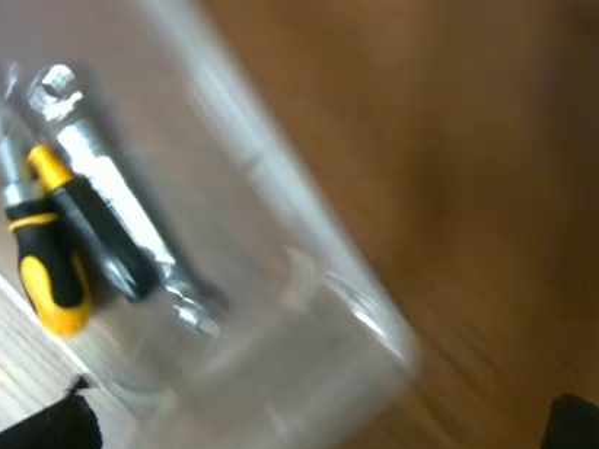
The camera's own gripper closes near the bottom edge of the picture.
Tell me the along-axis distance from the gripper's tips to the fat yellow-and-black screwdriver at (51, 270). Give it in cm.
15.2 centimeters
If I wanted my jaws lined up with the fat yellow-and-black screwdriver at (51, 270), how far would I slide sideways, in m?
left by 0.142 meters
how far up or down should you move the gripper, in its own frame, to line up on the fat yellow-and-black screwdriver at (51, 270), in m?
down by 0.037 meters
